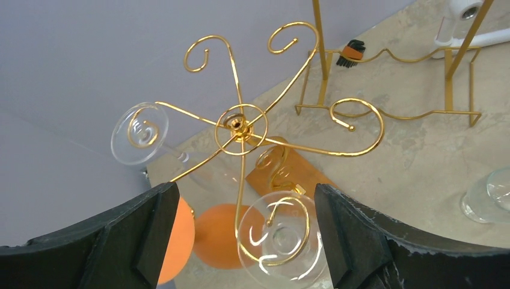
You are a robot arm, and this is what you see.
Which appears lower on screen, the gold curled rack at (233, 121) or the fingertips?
the fingertips
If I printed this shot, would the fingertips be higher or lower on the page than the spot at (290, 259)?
higher
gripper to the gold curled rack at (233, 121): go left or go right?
left
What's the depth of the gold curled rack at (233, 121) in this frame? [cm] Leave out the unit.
25.1
